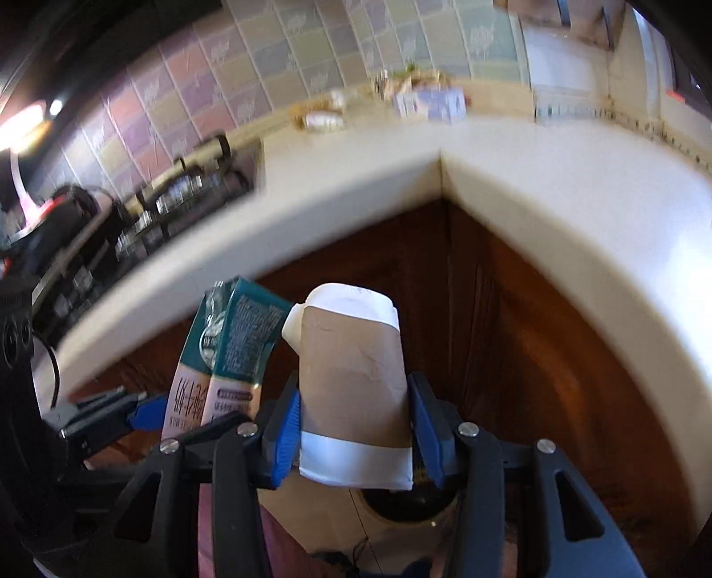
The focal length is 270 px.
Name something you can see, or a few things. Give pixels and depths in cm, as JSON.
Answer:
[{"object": "dark wooden cabinet", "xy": [512, 334], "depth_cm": 20.3}]

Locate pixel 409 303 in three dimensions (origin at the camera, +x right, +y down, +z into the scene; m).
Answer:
(0.063, 0.001, 0.328)

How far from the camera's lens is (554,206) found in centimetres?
11.8

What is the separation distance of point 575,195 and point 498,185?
55 millimetres

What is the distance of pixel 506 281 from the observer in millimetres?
180

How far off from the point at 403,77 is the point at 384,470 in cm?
51.8

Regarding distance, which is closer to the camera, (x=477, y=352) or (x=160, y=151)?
(x=477, y=352)

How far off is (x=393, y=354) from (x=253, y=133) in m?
0.687

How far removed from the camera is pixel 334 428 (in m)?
0.094

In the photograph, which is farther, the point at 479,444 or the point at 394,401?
the point at 394,401

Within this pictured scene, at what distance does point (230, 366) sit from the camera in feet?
0.442

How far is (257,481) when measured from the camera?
0.062 m

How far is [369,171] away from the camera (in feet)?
0.636

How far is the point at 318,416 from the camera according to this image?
0.314 ft

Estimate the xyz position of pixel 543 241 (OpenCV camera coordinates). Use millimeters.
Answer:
(101, -34, 121)

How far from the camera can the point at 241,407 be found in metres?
0.135

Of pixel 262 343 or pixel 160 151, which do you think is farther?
pixel 160 151

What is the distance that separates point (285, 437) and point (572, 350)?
165 millimetres
